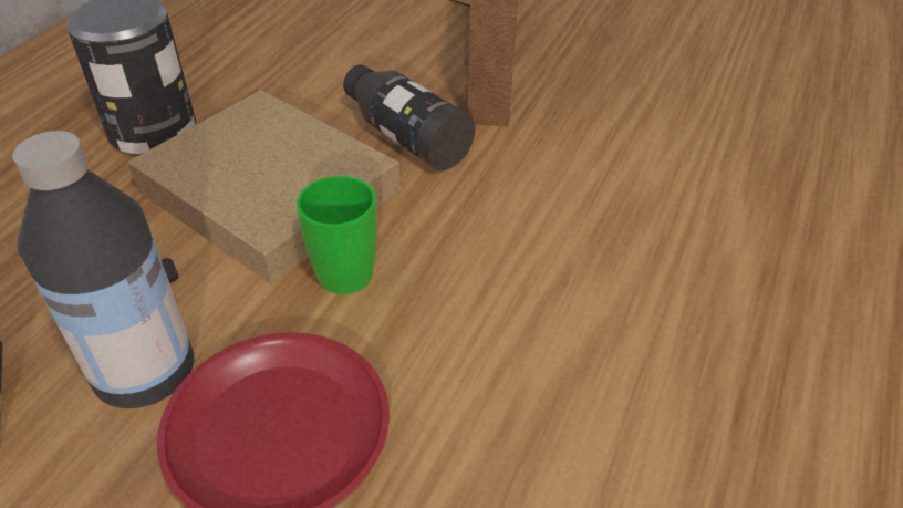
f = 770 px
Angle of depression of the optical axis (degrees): 44
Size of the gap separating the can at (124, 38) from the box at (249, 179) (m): 0.02
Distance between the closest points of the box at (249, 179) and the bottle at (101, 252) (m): 0.07
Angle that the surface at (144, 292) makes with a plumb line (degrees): 0
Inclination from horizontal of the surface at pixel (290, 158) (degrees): 0
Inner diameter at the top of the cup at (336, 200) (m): 0.05
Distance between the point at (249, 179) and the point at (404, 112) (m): 0.13
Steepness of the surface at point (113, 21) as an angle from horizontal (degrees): 0
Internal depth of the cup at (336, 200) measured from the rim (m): 0.06
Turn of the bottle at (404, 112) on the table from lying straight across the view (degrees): 47
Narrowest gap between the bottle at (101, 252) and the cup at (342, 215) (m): 0.09
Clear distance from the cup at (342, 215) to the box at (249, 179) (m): 0.01
